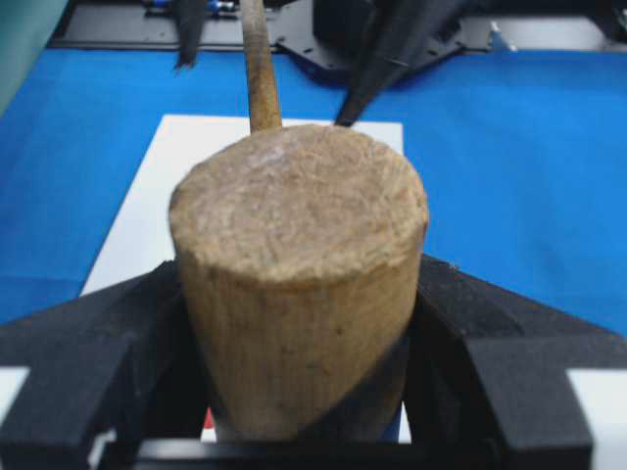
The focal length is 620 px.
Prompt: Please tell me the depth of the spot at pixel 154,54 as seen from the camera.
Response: Around 684 mm.

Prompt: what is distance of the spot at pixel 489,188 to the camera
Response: Around 512 mm.

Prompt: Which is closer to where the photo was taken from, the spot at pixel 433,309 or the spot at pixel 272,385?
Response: The spot at pixel 272,385.

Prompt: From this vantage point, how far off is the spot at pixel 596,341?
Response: Around 91 mm.

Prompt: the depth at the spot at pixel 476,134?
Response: Around 567 mm.

